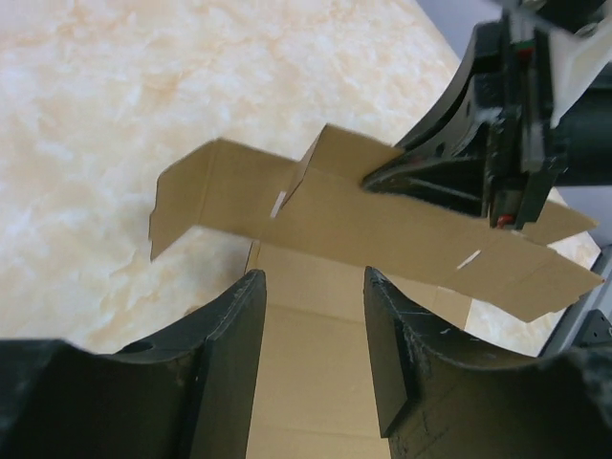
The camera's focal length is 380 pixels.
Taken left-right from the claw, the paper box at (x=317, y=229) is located 4 mm right.
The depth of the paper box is 293 mm.
